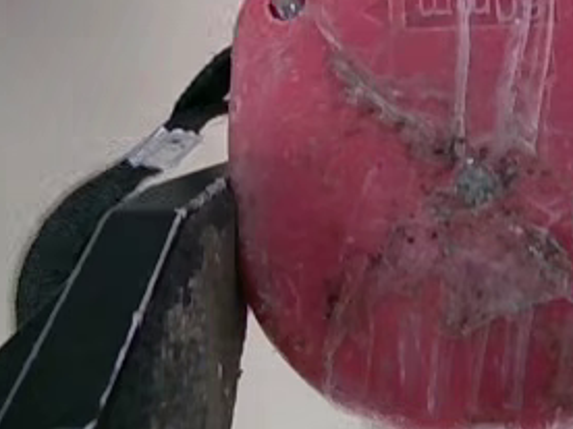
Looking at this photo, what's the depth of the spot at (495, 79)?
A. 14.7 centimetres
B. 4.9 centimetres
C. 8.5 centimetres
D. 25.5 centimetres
C. 8.5 centimetres
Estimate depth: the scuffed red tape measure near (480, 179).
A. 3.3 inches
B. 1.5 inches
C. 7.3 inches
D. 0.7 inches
A. 3.3 inches
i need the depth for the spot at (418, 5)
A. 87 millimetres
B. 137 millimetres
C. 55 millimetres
A. 87 millimetres
